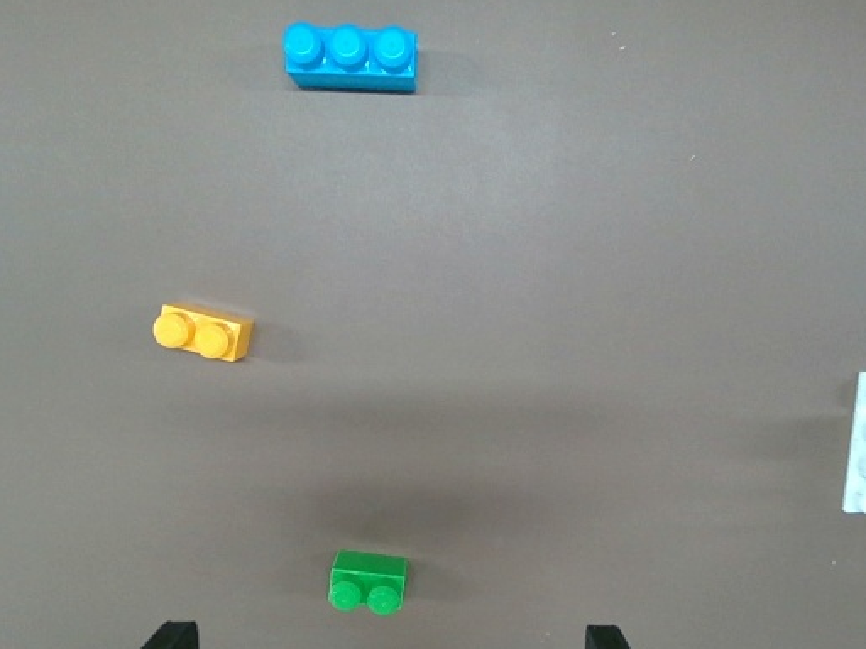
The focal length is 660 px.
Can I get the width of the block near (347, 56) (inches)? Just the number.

1.7

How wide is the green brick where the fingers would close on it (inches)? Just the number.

2.5

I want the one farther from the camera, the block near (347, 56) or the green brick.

green brick

